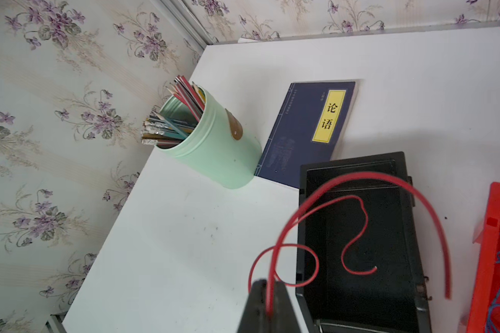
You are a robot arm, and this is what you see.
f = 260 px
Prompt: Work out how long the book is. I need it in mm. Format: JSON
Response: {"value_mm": 184}

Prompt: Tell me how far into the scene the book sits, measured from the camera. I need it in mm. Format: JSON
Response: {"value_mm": 442}

